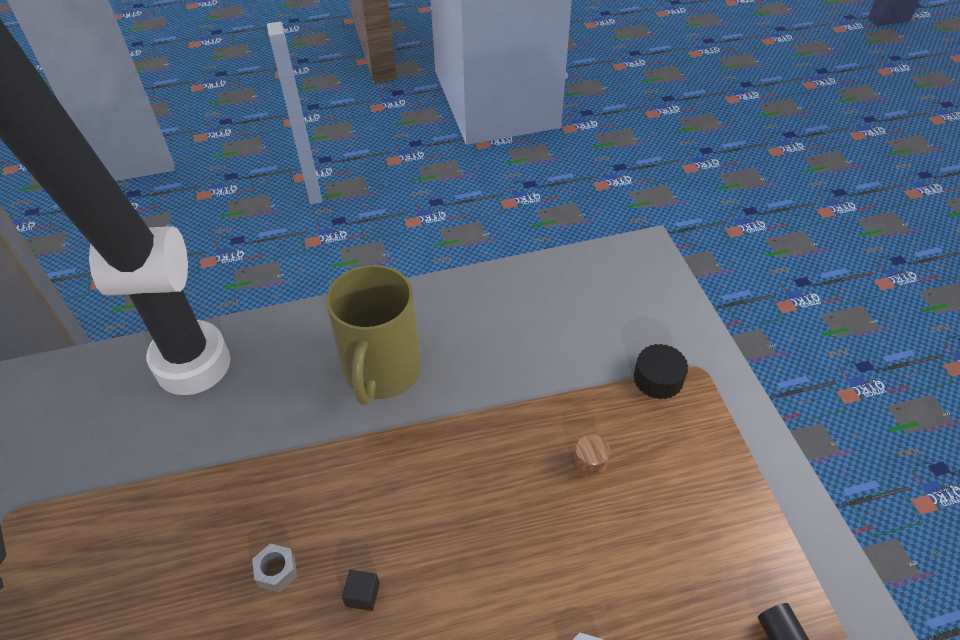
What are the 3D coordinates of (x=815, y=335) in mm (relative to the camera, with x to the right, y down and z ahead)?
(859, 40, 1968)

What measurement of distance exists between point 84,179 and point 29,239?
6.493 feet

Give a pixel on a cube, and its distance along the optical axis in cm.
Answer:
(360, 590), 61.9 cm

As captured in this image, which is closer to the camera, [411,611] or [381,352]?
[411,611]

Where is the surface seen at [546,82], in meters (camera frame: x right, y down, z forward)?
(0.206, -0.735, 2.378)

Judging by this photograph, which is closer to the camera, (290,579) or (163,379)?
(290,579)

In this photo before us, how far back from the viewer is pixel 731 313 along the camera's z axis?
6.621 feet

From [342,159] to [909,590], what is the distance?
1.901m

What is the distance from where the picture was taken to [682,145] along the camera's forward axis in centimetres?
246.7

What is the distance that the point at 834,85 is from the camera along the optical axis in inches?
104.98

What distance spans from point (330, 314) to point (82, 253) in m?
1.809

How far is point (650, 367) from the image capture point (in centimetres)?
75.4

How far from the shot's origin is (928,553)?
1598mm

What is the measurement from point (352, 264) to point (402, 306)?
1.424 metres

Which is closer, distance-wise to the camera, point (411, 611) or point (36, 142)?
point (36, 142)

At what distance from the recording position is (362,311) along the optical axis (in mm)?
774

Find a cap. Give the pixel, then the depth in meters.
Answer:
(660,371), 0.751 meters

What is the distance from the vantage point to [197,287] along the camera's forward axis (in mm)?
2103

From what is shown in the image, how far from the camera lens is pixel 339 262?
215.6 cm
